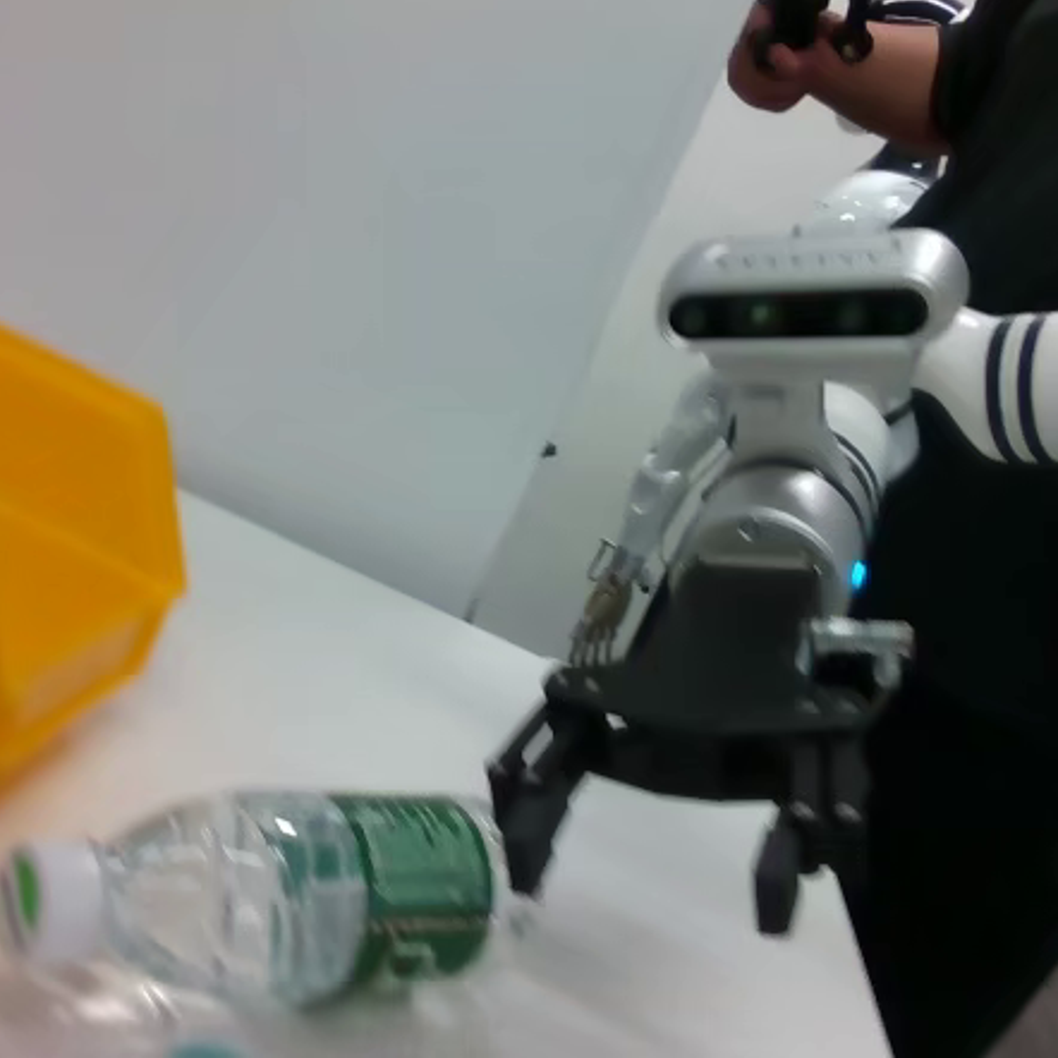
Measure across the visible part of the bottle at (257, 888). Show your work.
Real size: about 5.9 cm
Edge pixels: (257, 793), (257, 1004)
Size in the image = 1004 - 793 = 211 px
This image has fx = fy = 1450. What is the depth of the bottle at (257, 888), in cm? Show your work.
Depth = focal length * real size / size in the image = 1450 * 5.9 / 211 = 40.5 cm
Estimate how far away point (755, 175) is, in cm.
255.8
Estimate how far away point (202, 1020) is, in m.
0.425
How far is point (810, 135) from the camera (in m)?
2.538
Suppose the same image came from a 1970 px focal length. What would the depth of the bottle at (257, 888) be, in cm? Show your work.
Depth = focal length * real size / size in the image = 1970 * 5.9 / 211 = 55.1 cm
